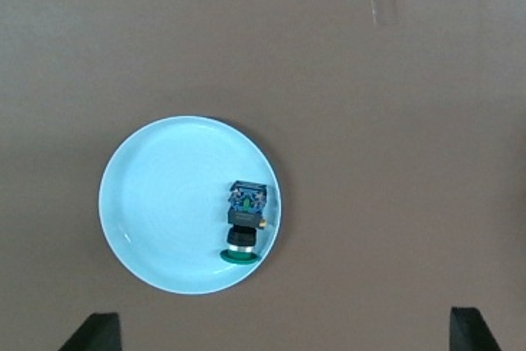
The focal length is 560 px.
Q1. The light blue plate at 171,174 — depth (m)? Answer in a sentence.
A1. From the lens, the light blue plate at 171,174 is about 0.572 meters away.

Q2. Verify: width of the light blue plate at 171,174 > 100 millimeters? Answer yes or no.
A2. yes

